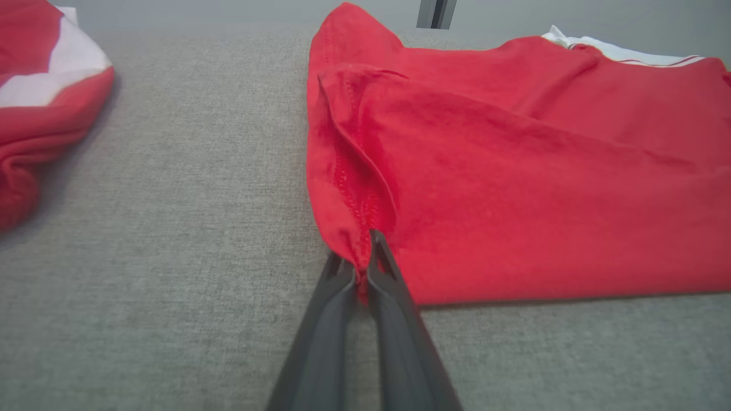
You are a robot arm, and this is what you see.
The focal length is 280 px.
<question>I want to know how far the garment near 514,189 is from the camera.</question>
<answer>13.1 cm</answer>
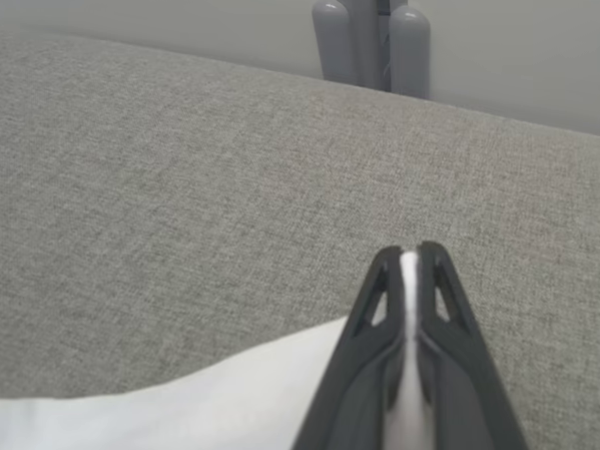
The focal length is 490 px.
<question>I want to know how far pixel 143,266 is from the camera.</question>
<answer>16.3 cm</answer>
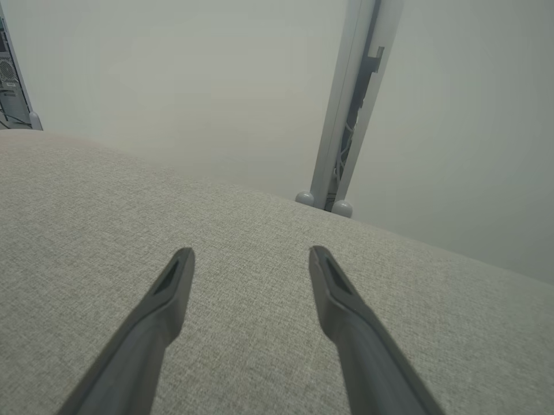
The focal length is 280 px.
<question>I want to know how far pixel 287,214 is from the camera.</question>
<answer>27.5 cm</answer>
